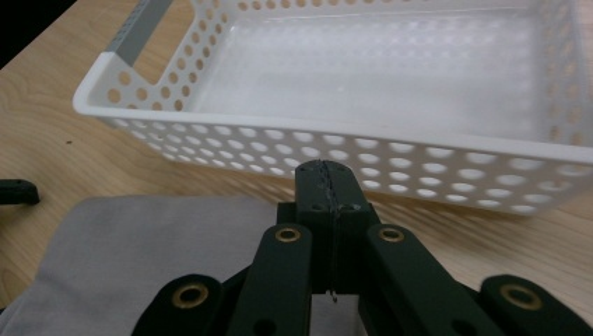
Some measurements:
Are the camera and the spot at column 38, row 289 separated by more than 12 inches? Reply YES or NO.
NO

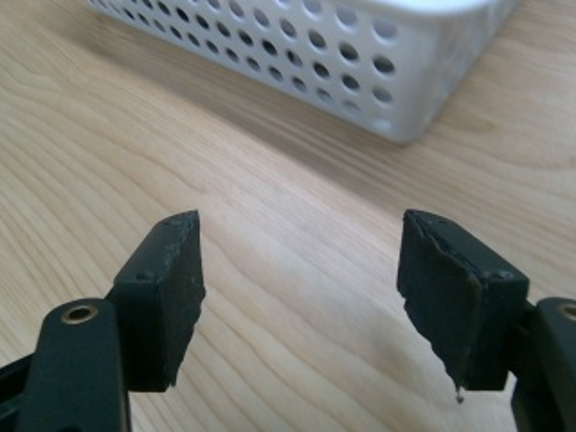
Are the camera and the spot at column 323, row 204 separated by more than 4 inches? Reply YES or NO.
YES

